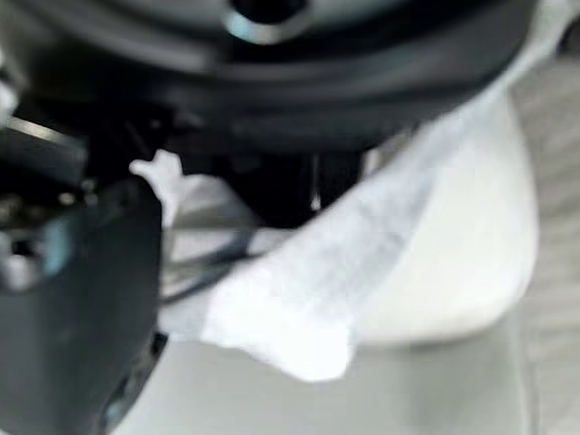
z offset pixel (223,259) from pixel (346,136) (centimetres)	3
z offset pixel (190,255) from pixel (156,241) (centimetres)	3
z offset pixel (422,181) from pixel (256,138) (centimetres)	3
